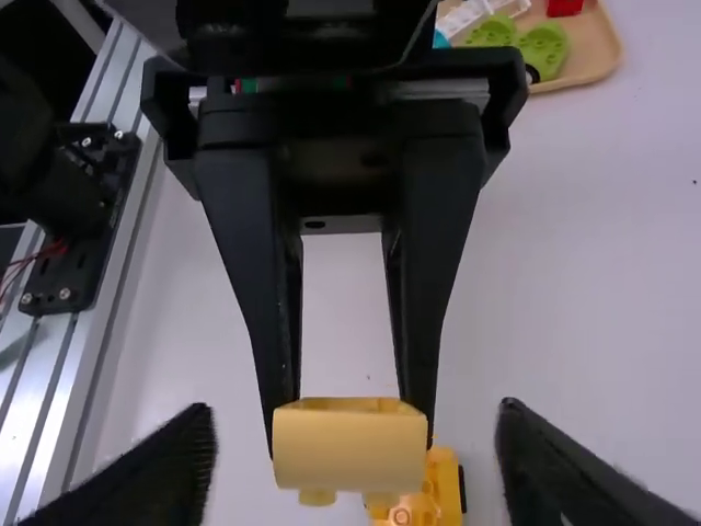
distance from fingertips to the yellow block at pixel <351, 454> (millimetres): 8
